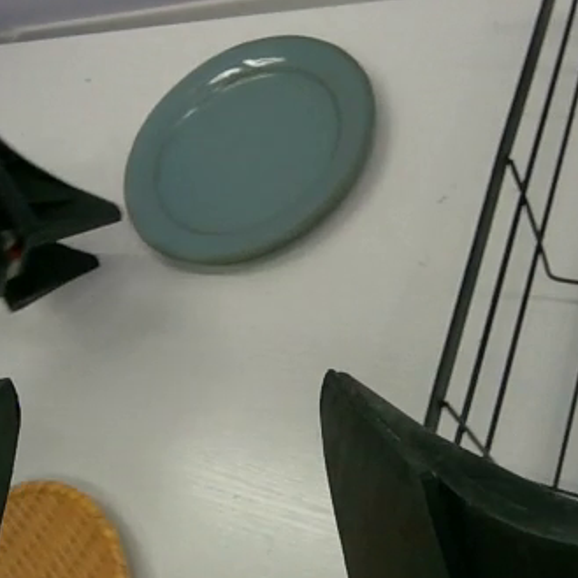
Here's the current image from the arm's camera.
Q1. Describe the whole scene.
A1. A glossy teal plate lies on a white surface, with a black wire rack to the right and part of a round woven item in the bottom left corner. Dark gripper fingers show at the bottom, and another dark gripper-like object reaches in from the left.

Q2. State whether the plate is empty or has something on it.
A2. The plate is empty.

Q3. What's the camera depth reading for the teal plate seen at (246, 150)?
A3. 56.6 centimeters

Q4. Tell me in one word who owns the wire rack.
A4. Unknown

